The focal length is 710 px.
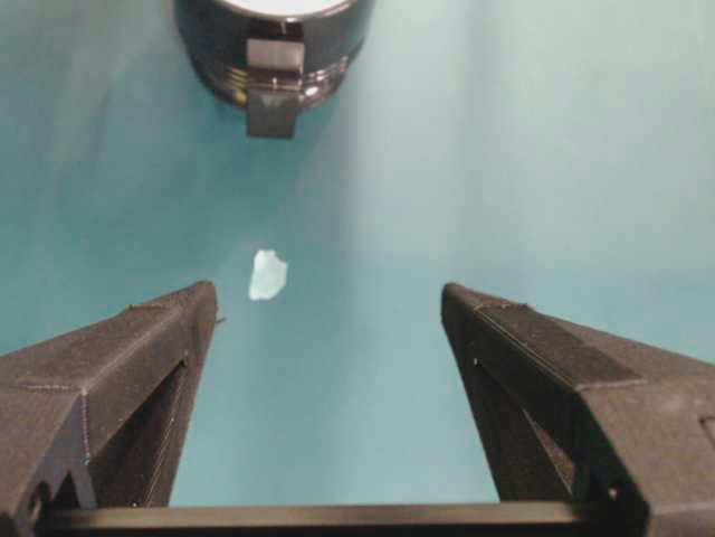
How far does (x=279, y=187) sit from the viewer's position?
0.874 ft

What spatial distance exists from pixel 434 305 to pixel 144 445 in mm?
152

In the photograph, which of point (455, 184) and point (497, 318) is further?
point (455, 184)

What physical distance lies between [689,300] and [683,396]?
0.660 ft

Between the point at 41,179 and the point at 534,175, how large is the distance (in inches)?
7.33

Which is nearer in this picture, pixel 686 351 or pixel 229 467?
pixel 229 467

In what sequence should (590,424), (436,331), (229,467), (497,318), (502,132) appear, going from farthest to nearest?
1. (502,132)
2. (436,331)
3. (229,467)
4. (497,318)
5. (590,424)

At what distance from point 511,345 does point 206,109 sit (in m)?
0.181

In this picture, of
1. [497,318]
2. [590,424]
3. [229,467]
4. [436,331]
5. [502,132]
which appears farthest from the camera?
[502,132]

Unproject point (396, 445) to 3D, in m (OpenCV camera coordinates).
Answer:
(0.018, 0.063, 0.245)

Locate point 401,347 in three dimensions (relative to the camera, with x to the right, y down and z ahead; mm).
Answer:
(20, 30, 255)

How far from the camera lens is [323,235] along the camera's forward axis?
0.864 feet

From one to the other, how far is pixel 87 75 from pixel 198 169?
56 mm

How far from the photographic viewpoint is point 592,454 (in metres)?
0.087

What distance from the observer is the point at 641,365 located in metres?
0.108

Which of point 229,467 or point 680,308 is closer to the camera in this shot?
point 229,467

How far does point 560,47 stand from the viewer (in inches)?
11.85

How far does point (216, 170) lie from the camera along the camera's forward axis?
0.265 m

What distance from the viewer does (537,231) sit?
275 millimetres

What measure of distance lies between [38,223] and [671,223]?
24.1 cm

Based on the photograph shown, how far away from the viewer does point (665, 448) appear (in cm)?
7.9

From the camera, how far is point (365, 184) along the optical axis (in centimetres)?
27.1

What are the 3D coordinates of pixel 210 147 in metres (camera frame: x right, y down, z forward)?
(-0.050, -0.044, 0.267)
